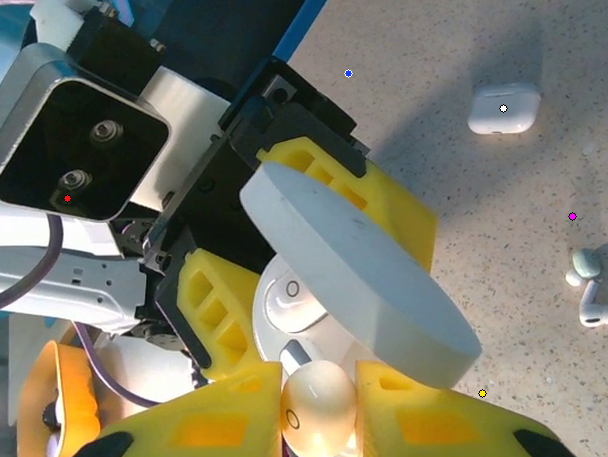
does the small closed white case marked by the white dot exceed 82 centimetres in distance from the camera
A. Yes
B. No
B.
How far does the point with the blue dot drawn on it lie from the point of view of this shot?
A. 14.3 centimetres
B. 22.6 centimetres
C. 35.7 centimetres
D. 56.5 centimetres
D.
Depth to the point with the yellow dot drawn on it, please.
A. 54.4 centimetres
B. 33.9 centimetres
B.
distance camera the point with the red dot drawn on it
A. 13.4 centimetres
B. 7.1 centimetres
A.
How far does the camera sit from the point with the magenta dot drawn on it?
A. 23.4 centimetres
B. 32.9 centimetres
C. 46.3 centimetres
B.
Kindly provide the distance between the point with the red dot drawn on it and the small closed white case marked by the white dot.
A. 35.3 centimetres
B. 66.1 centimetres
A.
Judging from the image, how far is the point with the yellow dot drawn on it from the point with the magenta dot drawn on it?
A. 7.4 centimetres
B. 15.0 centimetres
B.
